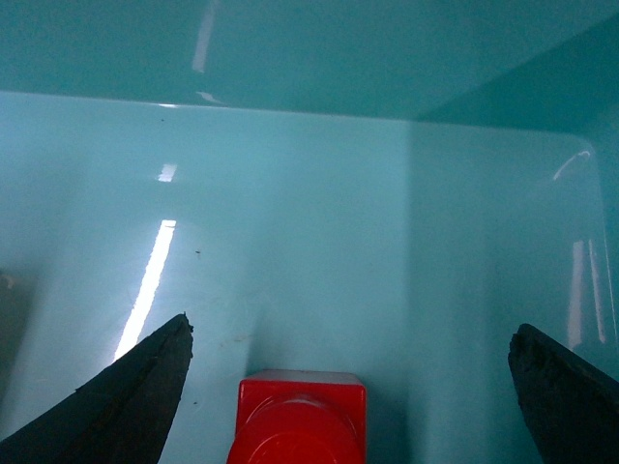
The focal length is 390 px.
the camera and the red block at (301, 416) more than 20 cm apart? nope
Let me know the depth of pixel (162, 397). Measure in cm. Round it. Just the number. 8
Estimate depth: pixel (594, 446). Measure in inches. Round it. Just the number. 3
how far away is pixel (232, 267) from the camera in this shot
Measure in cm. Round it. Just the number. 14
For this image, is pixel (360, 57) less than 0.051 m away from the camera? nope
